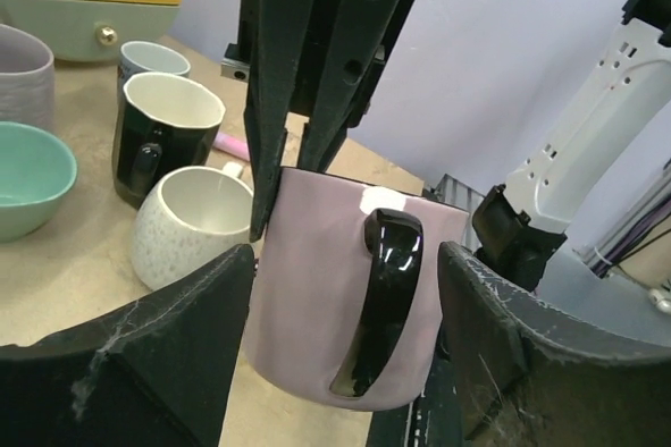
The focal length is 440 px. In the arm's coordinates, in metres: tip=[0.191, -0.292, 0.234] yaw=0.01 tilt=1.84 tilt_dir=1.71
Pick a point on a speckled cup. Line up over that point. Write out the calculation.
Speckled cup: at (26, 58)
Where the gripper would land: (314, 304)
Offset right in the picture ≈ -0.271 m
Offset up in the picture ≈ 0.289 m
Picture right, in the arm's axes = (cos(yaw), sin(yaw)) = (cos(0.01), sin(0.01)) = (1.000, 0.010)
Picture up, in the arm's axes = (-sin(yaw), cos(yaw)) = (-0.010, 1.000)
Move = offset right × picture right + offset up × picture up = -0.271 × (1.000, 0.010) + 0.289 × (-0.010, 1.000) = (-0.274, 0.286) m
New position = tip + move = (0.191, -0.292) + (-0.274, 0.286) = (-0.083, -0.006) m
Distance to move = √((-0.274)² + 0.286²) = 0.396 m
Lined up before moving (within 0.02 m)? 0.396 ≥ 0.02, so no
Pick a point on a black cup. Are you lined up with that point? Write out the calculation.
Black cup: at (170, 117)
Where the gripper would land: (314, 304)
Offset right in the picture ≈ -0.124 m
Offset up in the picture ≈ 0.237 m
Picture right, in the arm's axes = (cos(yaw), sin(yaw)) = (cos(0.01), sin(0.01)) = (1.000, 0.010)
Picture up, in the arm's axes = (-sin(yaw), cos(yaw)) = (-0.010, 1.000)
Move = offset right × picture right + offset up × picture up = -0.124 × (1.000, 0.010) + 0.237 × (-0.010, 1.000) = (-0.126, 0.236) m
New position = tip + move = (0.191, -0.292) + (-0.126, 0.236) = (0.065, -0.056) m
Distance to move = √((-0.126)² + 0.236²) = 0.268 m
Lined up (within 0.02 m)? 0.268 ≥ 0.02, so no
